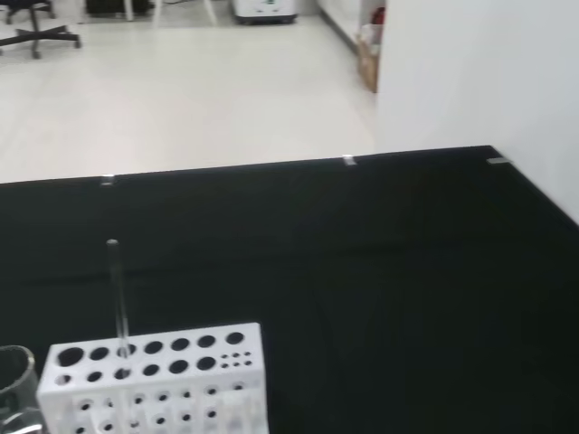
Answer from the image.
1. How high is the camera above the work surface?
53.3 centimeters
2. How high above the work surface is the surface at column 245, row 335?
8.9 centimeters
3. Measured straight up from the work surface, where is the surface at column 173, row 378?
8.9 centimeters
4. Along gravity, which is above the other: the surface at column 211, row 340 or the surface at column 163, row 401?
The surface at column 211, row 340
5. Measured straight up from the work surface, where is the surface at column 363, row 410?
0.0 centimeters
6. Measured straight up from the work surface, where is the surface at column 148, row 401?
3.6 centimeters
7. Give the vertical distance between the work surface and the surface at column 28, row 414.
4.6 centimeters
